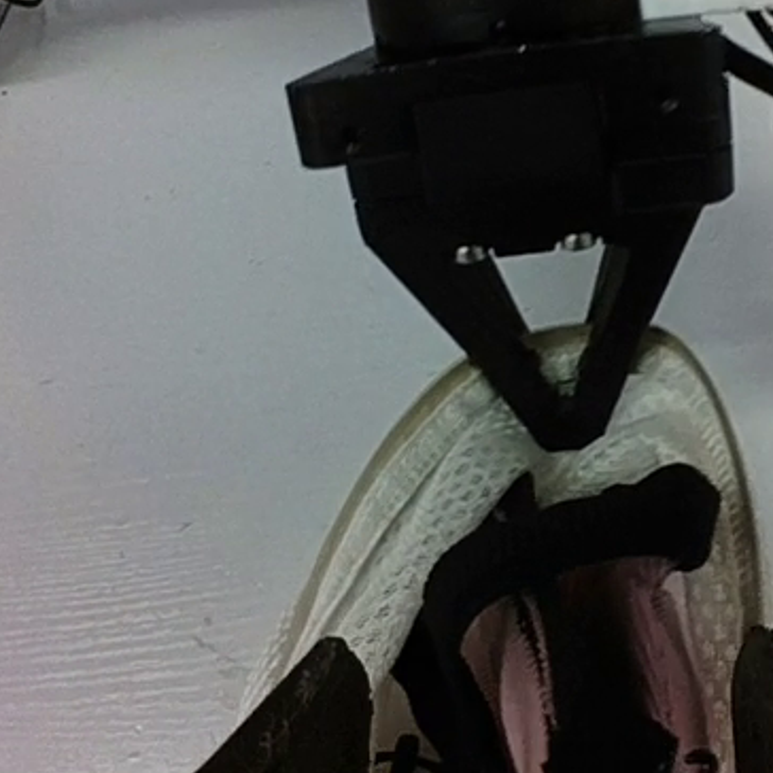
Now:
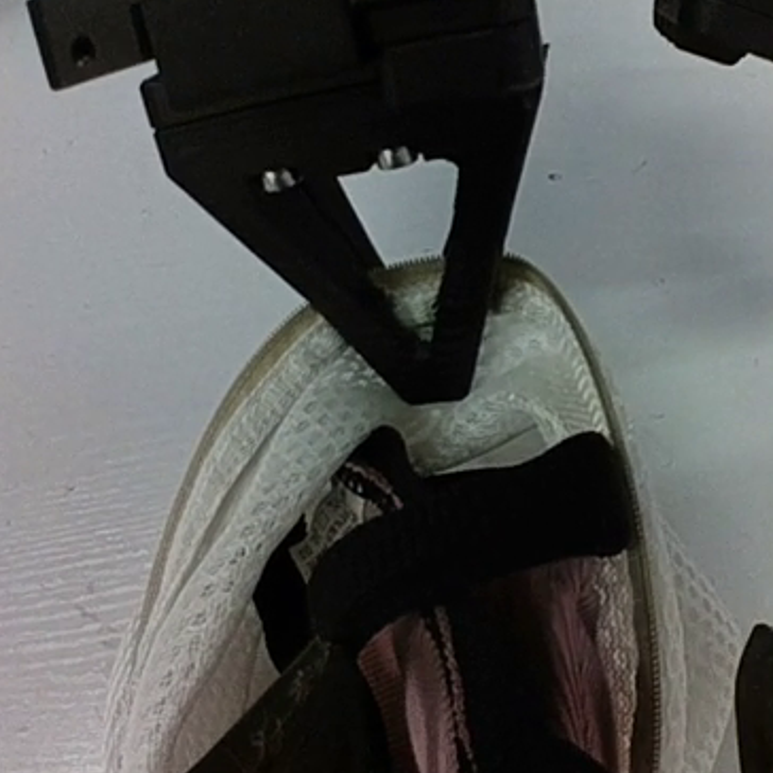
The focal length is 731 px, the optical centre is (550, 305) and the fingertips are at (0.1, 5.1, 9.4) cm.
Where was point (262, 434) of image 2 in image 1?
[421, 475]
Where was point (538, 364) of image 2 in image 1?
[665, 415]
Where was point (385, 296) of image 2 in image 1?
[535, 355]
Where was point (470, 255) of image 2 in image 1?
[623, 325]
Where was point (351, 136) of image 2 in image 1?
[550, 224]
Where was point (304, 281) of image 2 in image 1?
[474, 340]
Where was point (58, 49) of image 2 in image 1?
[318, 134]
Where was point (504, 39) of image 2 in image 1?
[710, 162]
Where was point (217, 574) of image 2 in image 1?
[391, 598]
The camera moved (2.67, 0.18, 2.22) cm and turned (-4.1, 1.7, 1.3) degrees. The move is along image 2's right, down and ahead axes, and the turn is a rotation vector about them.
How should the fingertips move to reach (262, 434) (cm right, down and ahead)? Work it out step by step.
In image 1: (421, 475)
Lens distortion: too large to triangulate
Estimated depth ≈ 14.1 cm
Right of the camera ≈ -5.9 cm
Down from the camera ≈ 2.6 cm
Offset = (right, down, depth) - fingertips = (-5.9, 2.6, 14.1) - (0.1, 5.1, 9.4) = (-6.0, -2.5, 4.7) cm
Between the fingers? no
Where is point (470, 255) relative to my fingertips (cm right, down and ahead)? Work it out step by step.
In image 1: (623, 325)
Lens distortion: small
Corrected for the turn = (623, 325) rotated by (4.1, -1.7, -1.3) degrees = (601, 271)
Parallax in x = 601 - 470 = 131 px
Pixels from centre = 601 - 550 = 51 px
Depth = (focal length * move right - pixels from centre * move ahead) / parallax = (731 * 2.67 - 51 * 2.22) / 131 = (1951.77 - 113.22) / 131 = 1838.55 / 131 = 14.0 cm
Right of the camera = (x - centre x) * depth / focal length = (470 - 550) * 14.0 / 731 = -1.5 cm
Down from the camera = (y - centre y) * depth / focal length = (255 - 305) * 14.0 / 731 = -1.0 cm
Offset = (right, down, depth) - fingertips = (-1.5, -1.0, 14.0) - (0.1, 5.1, 9.4) = (-1.6, -6.1, 4.6) cm
Between the fingers? no
